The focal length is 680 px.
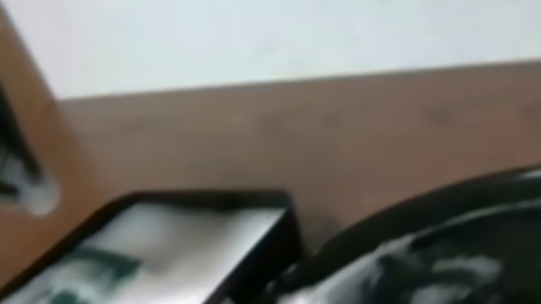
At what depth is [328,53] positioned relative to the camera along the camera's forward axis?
76.4 cm

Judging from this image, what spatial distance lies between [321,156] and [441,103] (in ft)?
0.39

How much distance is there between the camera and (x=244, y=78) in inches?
34.15

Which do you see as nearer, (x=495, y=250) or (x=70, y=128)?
(x=495, y=250)

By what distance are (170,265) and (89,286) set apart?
51 millimetres

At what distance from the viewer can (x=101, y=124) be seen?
0.94 m

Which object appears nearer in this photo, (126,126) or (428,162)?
(428,162)

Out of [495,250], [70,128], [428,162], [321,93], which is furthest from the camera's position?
[70,128]

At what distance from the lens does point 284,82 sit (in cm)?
82.1

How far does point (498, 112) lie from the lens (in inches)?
21.80

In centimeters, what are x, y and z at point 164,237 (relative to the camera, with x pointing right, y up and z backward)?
(-7.2, -6.1, -50.5)

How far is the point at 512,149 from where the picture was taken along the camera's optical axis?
489 millimetres

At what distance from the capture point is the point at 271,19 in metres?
0.79

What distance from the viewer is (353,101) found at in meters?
0.69

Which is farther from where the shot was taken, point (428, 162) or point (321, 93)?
point (321, 93)

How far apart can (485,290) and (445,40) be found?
1.196 ft

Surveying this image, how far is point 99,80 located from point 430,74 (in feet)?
1.79

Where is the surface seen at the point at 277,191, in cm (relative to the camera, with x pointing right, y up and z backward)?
(0.7, -2.7, -46.2)

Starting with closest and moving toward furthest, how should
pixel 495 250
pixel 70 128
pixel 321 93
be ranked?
pixel 495 250 → pixel 321 93 → pixel 70 128

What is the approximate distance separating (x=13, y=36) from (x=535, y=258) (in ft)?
3.10

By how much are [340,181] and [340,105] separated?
0.528 feet

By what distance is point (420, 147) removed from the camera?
547 mm

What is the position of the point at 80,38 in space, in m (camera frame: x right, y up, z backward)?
(-0.254, 0.156, -1.026)
